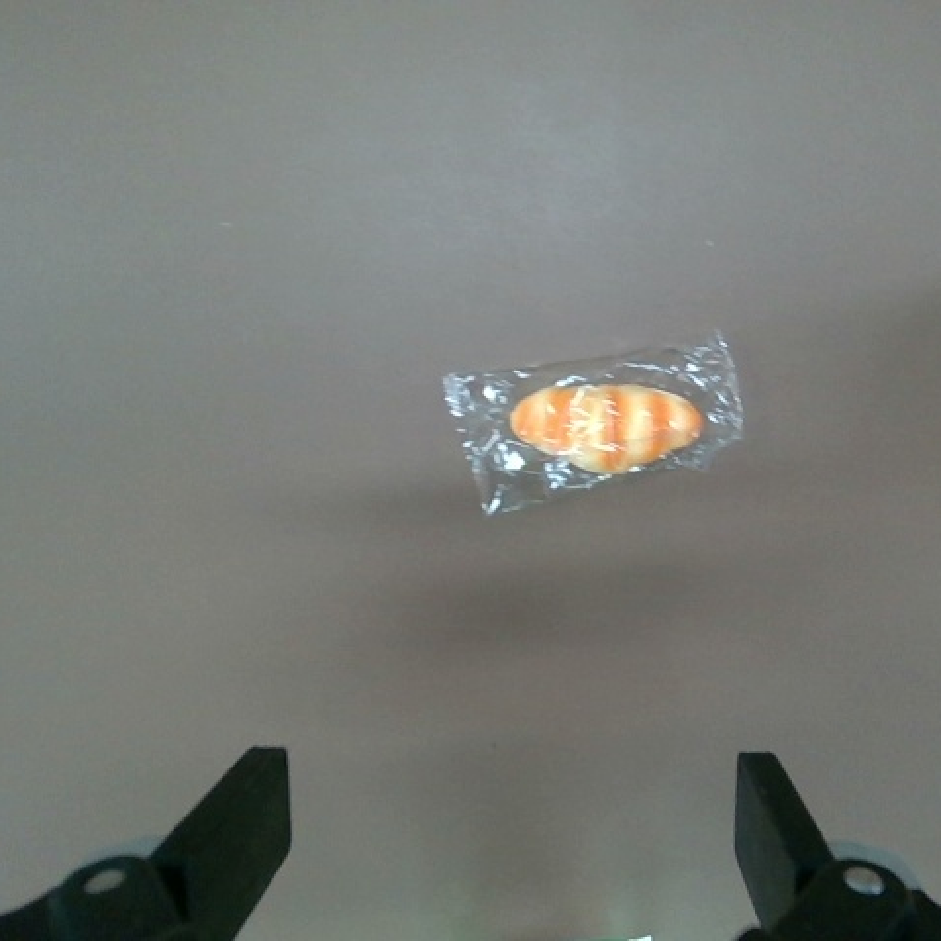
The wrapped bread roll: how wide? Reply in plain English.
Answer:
Close to 6.2 centimeters.
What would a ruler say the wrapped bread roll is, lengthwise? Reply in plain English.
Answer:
I make the wrapped bread roll about 13.3 centimeters.
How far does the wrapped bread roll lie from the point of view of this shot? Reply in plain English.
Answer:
The depth is 51.5 centimeters.
